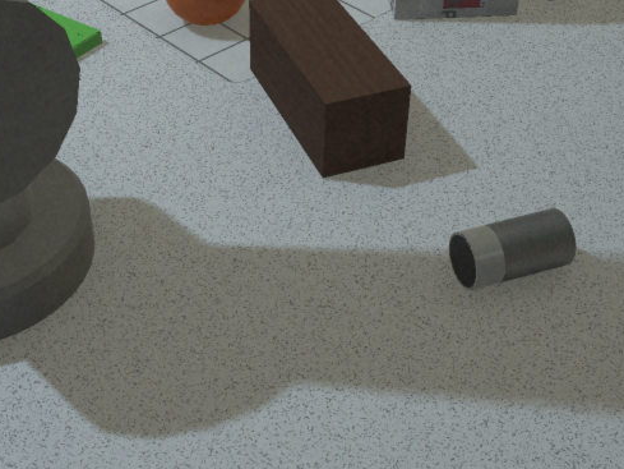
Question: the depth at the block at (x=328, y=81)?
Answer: 627 mm from the camera.

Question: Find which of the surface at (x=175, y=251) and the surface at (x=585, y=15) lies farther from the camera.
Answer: The surface at (x=585, y=15) is the more distant one.

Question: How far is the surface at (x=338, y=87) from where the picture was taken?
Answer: Around 622 mm.

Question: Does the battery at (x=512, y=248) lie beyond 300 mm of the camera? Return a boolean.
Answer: true

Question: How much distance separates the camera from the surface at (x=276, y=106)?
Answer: I'd say 701 mm.

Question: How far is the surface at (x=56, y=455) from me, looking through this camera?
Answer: The surface at (x=56, y=455) sits about 484 mm away.

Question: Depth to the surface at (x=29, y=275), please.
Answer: I'd say 525 mm.

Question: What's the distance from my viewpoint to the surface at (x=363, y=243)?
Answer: It's roughly 601 mm from the lens.

